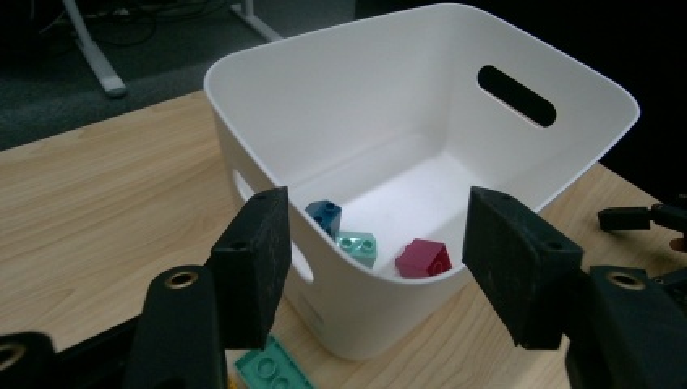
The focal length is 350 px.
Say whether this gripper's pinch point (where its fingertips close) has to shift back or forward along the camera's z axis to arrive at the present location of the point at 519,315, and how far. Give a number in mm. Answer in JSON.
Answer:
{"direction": "back", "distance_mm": 40}

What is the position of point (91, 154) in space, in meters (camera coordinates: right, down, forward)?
(-0.243, -0.039, 0.336)

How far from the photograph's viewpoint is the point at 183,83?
143.2 centimetres

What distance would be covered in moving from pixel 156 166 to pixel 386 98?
9.16 inches

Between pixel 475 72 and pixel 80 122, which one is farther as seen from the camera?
pixel 80 122

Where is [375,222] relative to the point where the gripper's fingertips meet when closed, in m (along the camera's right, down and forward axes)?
(0.019, 0.018, 0.212)

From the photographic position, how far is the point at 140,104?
4.333 ft

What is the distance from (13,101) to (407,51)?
5.087 feet

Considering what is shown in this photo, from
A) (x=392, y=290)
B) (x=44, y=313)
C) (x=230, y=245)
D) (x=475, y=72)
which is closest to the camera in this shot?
(x=230, y=245)

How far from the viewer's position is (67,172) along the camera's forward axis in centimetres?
31.9

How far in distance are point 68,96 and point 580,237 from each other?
162.4 centimetres

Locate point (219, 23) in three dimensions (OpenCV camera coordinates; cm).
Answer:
(-62.8, -86.7, 176.4)

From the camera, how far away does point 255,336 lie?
74 millimetres

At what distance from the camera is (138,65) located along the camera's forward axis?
1.466 meters

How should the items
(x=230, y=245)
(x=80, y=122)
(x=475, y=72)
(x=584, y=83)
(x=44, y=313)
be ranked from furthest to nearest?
(x=80, y=122) → (x=475, y=72) → (x=584, y=83) → (x=44, y=313) → (x=230, y=245)

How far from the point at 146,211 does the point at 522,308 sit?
0.313 metres

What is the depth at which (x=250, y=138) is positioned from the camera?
0.261 meters

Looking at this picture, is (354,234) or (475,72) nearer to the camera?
(354,234)

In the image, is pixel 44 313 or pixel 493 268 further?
pixel 44 313

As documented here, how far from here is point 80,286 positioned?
0.849 ft

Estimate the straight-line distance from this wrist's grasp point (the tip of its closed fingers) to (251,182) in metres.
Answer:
0.092

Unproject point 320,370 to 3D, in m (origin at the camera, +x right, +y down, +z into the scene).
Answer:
(-0.017, 0.123, 0.246)

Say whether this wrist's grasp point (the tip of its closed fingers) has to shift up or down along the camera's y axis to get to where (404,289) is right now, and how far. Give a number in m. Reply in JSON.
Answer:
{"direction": "down", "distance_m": 0.029}

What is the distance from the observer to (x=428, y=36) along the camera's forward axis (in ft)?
1.047

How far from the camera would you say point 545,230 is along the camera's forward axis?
7.4 cm

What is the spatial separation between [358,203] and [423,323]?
0.397ft

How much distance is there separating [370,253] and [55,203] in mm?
271
